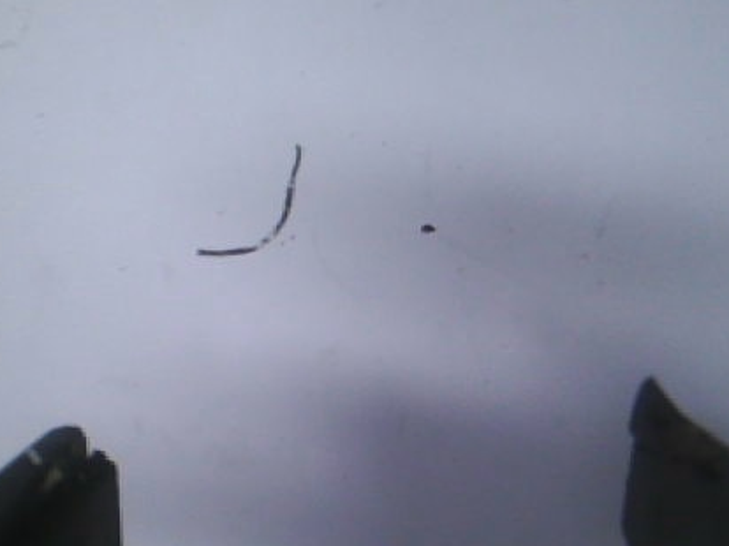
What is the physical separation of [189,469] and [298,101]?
96 millimetres

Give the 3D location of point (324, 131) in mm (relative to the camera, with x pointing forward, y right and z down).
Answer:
(213, -10, -35)

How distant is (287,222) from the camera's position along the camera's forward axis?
215mm

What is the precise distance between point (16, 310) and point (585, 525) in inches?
6.01

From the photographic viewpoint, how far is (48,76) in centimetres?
21.0

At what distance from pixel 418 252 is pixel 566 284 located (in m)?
0.038

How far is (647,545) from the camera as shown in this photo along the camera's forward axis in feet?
0.362

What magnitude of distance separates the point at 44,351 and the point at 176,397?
0.035m

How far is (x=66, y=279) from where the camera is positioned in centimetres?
21.5

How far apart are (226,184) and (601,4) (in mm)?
102

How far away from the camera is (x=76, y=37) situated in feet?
0.685

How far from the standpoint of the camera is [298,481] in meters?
0.221

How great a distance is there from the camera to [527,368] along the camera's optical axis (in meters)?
0.220

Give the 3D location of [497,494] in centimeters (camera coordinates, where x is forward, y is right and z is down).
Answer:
(22.3, 3.4, 5.6)

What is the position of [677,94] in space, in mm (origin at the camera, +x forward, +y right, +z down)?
(215, 77, -44)

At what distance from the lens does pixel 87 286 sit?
8.48 inches

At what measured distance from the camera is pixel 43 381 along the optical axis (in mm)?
217

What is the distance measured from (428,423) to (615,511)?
0.172 ft
